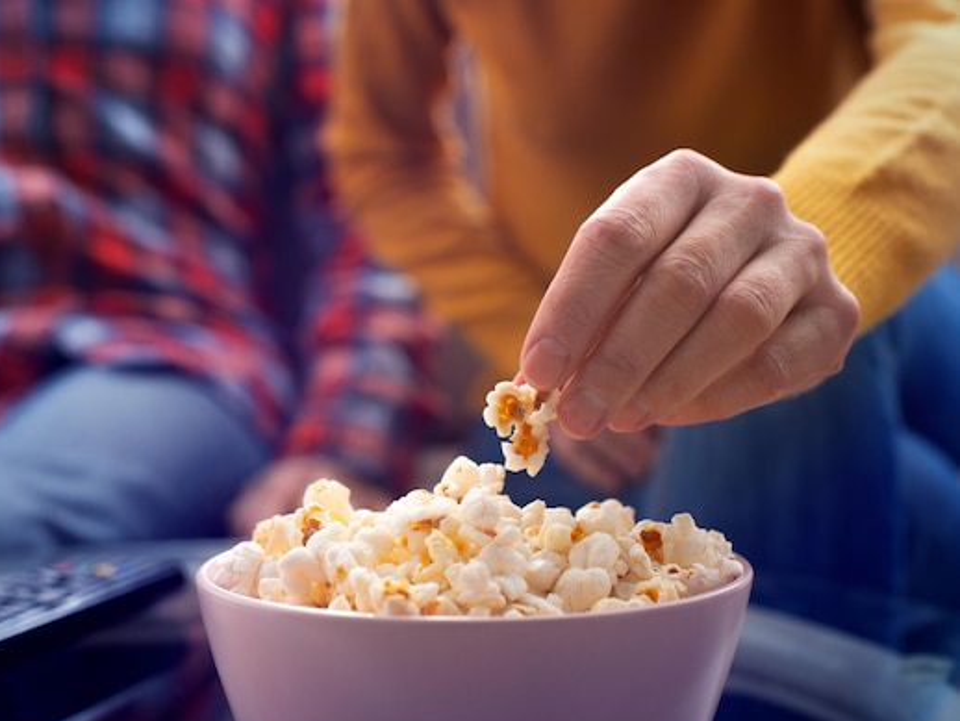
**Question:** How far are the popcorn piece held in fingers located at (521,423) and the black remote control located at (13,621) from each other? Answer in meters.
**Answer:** approx 0.227 meters

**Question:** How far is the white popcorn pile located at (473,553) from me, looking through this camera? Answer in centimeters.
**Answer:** Roughly 47.6 centimeters.

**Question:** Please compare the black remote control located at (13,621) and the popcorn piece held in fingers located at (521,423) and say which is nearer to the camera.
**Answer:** Going with the popcorn piece held in fingers.

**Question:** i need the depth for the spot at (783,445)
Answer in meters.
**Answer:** Maybe 0.781 meters.

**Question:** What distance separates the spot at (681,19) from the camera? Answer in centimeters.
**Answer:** Estimated at 83.3 centimeters.

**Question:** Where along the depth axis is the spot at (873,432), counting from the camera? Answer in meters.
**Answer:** The spot at (873,432) sits about 0.791 meters away.

